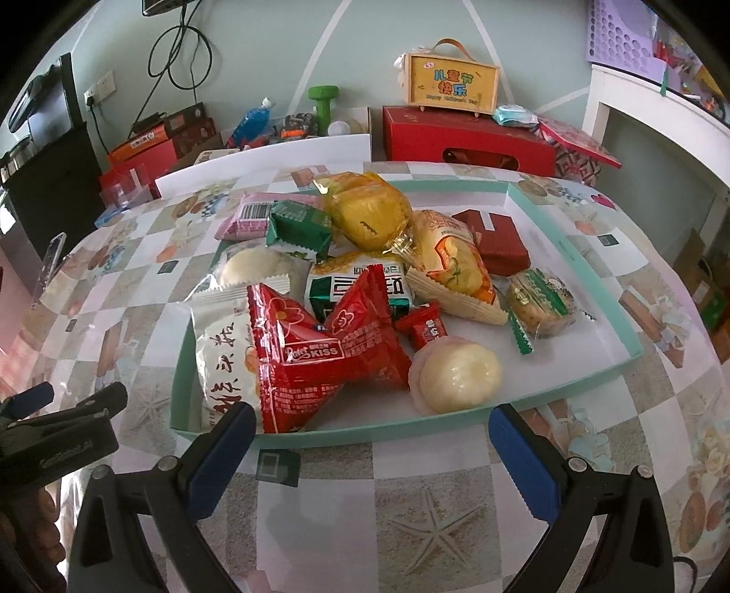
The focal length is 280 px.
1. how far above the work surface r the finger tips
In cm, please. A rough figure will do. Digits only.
2
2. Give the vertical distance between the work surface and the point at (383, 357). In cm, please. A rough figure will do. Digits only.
4
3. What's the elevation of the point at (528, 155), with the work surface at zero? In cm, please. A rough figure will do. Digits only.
0
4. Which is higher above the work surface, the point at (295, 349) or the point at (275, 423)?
point at (295, 349)
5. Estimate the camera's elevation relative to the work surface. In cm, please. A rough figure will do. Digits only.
15
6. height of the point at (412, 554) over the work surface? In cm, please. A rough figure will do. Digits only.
0
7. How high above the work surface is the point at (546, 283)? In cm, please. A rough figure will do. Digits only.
2
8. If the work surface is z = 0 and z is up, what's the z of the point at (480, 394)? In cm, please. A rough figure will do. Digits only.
3
